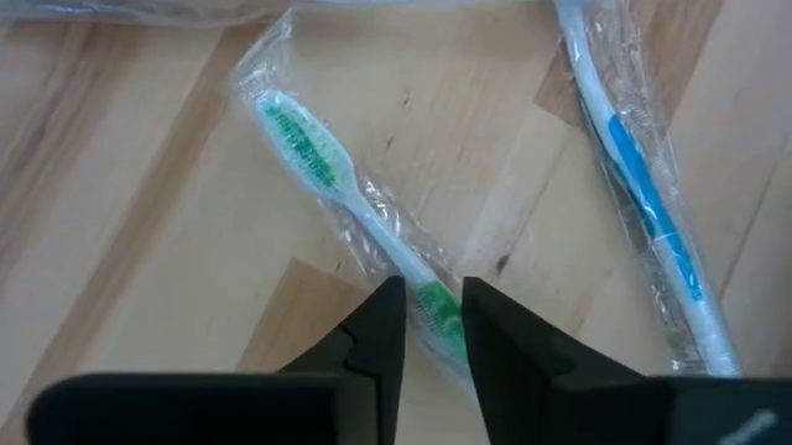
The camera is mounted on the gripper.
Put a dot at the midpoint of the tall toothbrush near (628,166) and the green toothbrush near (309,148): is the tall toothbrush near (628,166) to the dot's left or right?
right
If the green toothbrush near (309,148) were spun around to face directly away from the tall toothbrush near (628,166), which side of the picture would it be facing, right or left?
left
